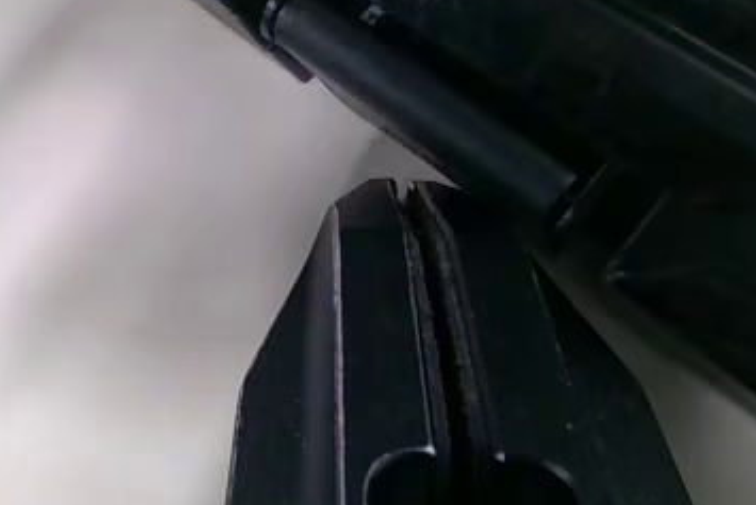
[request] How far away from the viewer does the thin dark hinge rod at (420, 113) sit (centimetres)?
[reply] 7.6 cm
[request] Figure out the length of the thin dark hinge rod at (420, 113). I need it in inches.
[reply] 1.3 in
